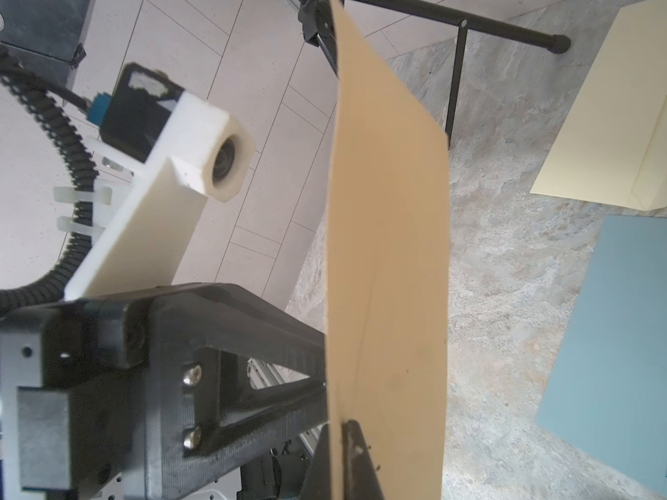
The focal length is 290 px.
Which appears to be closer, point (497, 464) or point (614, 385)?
point (614, 385)

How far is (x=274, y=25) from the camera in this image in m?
0.637

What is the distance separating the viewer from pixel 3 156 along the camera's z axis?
0.478 m

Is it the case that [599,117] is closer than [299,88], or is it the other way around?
[599,117]

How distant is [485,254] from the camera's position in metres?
0.399

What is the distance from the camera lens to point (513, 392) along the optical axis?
326 millimetres

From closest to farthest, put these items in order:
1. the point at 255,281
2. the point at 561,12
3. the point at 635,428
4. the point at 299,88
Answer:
the point at 635,428 < the point at 561,12 < the point at 299,88 < the point at 255,281

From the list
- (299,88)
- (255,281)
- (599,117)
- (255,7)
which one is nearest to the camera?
(599,117)

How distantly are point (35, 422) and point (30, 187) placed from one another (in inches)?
23.57

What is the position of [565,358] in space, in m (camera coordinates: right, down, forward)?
(0.246, 0.108, 0.302)

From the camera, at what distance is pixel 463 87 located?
0.513 m

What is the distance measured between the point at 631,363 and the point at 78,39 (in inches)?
22.30

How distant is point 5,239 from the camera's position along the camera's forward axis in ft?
1.639

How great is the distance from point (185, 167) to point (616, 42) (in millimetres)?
501

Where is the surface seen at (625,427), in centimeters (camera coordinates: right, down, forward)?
(26.8, 15.1, 25.6)

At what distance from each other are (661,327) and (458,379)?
0.201 meters

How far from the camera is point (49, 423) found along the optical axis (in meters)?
0.089

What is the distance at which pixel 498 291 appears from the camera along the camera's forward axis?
37.2 cm

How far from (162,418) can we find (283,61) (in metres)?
0.711

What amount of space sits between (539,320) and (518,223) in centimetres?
11.8

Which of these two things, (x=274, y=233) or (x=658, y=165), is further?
(x=274, y=233)

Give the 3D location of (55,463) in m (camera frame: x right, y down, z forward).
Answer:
(-0.086, 0.062, 0.088)

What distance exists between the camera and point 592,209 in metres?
0.325
